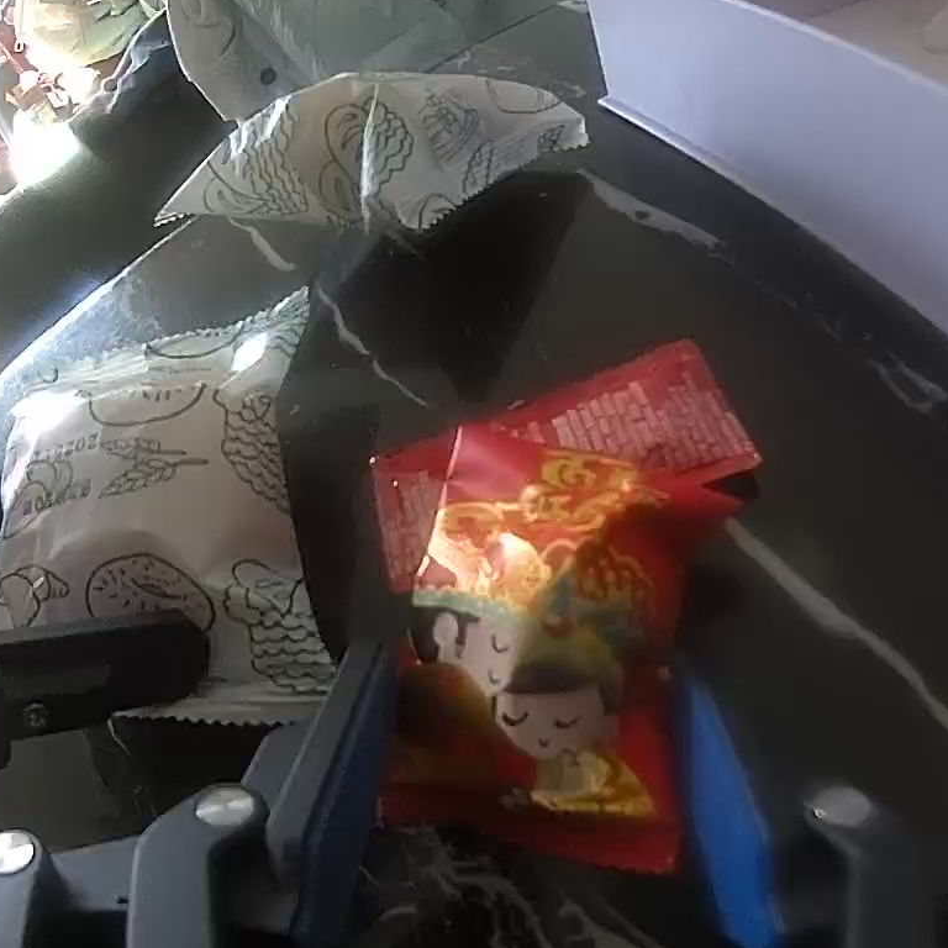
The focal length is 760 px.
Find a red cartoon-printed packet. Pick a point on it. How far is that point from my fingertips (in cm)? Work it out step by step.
Where the fingertips would meet: at (536, 674), depth ≈ 12.9 cm
Red cartoon-printed packet: at (547, 588), depth ≈ 11.1 cm
Ahead = object depth − fingertip depth = 11.1 − 12.9 = -1.8 cm
Right of the fingertips ≈ 0.1 cm
Down from the fingertips ≈ -1.8 cm
Distance = √(ahead² + right² + down²) = √((-1.8)² + 0.1² + (-1.8)²) = 2.5 cm
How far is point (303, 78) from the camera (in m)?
0.660
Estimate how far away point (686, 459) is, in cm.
14.5
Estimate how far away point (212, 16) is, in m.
0.608
